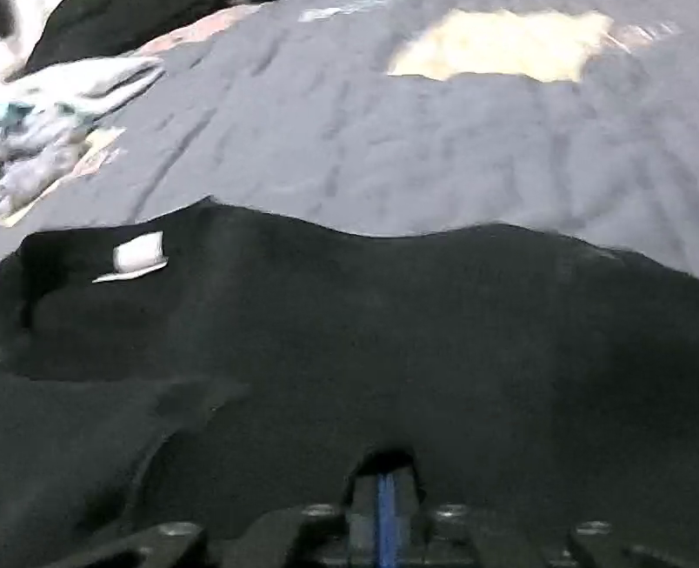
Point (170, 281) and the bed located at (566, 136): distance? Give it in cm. approximately 25.7 cm
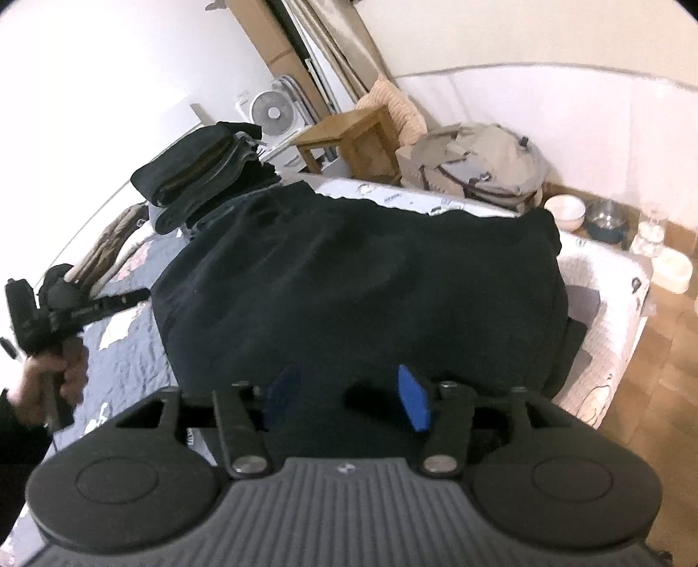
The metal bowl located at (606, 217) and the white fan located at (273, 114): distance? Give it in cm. approximately 158.9 cm
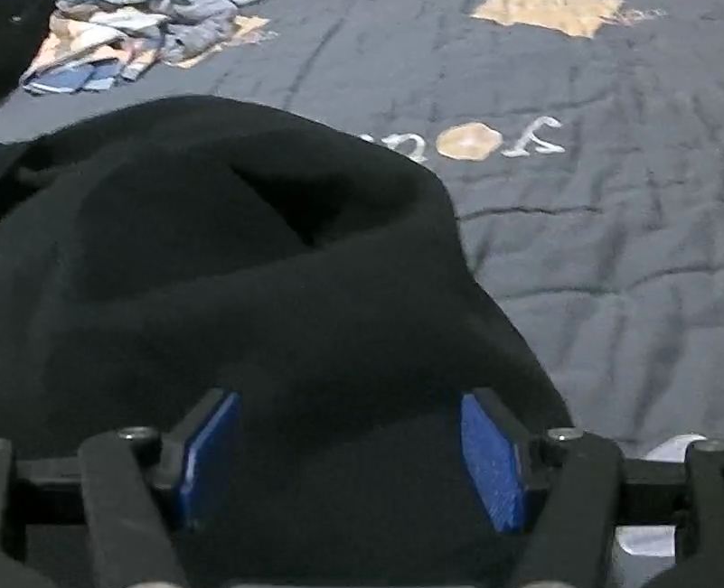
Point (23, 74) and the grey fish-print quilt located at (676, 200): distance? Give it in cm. approximately 97.7 cm
